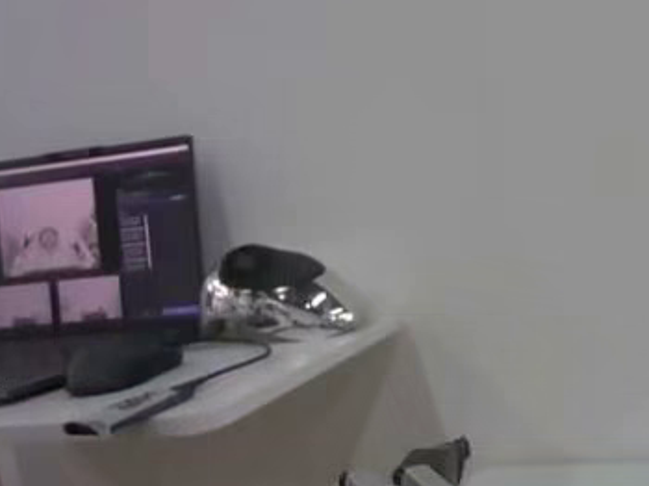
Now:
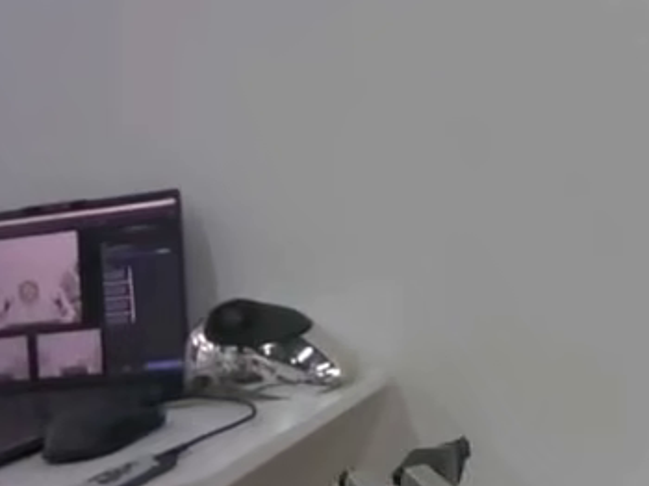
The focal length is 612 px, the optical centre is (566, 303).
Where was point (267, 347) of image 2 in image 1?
[281, 291]
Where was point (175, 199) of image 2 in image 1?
[188, 145]
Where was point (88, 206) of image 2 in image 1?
[104, 153]
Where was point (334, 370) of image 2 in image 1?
[347, 314]
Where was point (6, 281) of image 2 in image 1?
[26, 227]
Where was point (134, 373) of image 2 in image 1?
[152, 318]
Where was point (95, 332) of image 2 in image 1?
[114, 278]
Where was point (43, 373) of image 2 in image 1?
[65, 318]
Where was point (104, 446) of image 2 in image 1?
[124, 380]
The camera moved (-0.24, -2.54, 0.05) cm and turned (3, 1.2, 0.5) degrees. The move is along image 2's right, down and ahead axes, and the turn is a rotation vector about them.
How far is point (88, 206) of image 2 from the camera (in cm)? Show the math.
Same point in image 1: (104, 153)
Lens distortion: too large to triangulate
Depth by eye ≈ 78.9 cm
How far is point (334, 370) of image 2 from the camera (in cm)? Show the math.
Same point in image 1: (347, 314)
Lens distortion: small
Without the rotation = (347, 314) rotated by (-3, -1.2, -0.5) degrees = (332, 348)
Disparity in y = 348 - 370 = -22 px
Pixels from centre = 348 - 303 = 45 px
Depth = (focal length · move down - pixels from centre · move ahead) / disparity = (612 · (-2.54) - 45 · 0.05) / (-22) = (-1554.48 - 2.25) / (-22) = -1556.73 / (-22) = 70.8 cm
